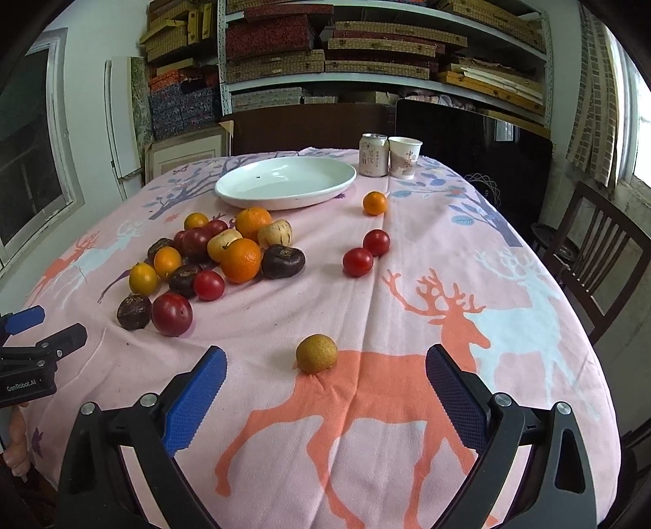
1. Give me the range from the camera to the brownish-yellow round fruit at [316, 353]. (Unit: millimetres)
163 mm
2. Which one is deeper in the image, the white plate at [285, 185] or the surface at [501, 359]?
the white plate at [285, 185]
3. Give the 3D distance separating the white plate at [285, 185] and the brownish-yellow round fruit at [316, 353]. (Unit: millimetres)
380 mm
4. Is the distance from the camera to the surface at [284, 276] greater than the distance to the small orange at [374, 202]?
no
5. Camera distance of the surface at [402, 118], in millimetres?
977 mm
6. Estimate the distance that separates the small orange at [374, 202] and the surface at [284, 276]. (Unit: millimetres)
182 mm
